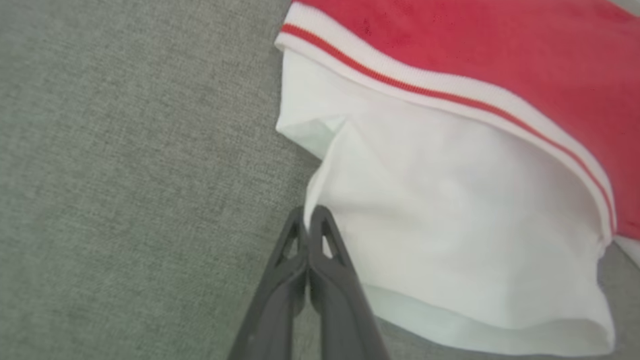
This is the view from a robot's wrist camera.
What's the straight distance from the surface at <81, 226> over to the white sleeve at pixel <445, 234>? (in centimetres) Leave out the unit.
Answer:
13
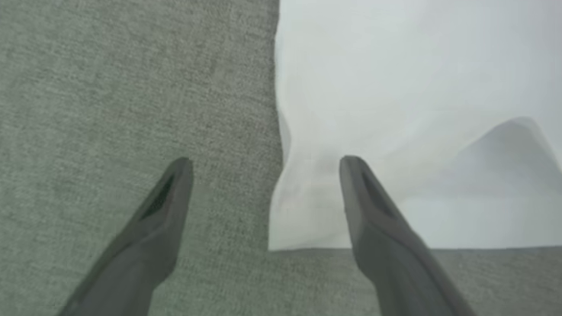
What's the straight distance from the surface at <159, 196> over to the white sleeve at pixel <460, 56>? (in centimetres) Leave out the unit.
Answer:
11
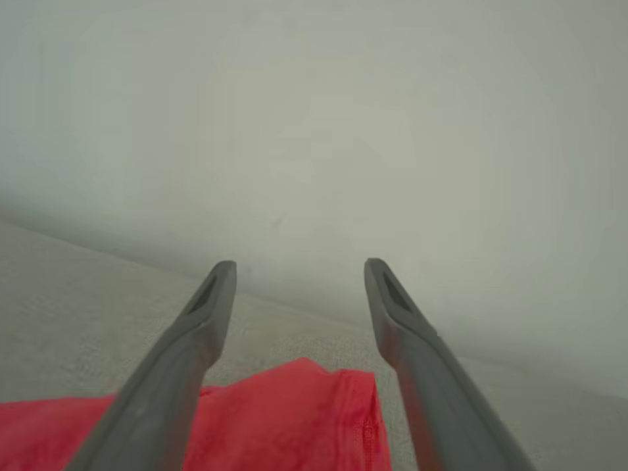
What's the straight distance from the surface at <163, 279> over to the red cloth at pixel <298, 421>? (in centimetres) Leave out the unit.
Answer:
18
